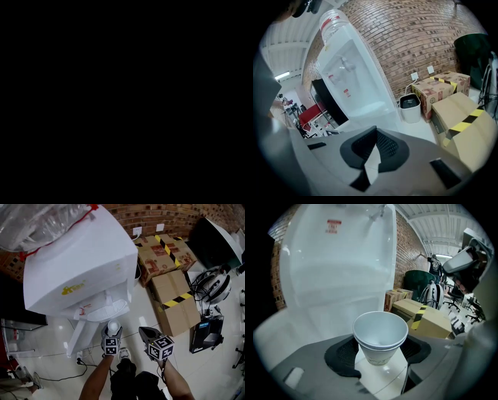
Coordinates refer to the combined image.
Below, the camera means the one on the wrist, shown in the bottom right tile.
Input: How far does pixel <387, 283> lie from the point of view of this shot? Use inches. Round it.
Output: approximately 7 inches
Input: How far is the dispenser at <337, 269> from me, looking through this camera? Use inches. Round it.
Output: approximately 4 inches
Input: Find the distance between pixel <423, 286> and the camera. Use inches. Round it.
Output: approximately 36 inches
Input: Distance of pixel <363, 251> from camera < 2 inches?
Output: no
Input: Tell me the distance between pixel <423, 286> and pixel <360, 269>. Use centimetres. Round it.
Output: approximately 129 centimetres
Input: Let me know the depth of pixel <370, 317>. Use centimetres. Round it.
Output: approximately 10 centimetres
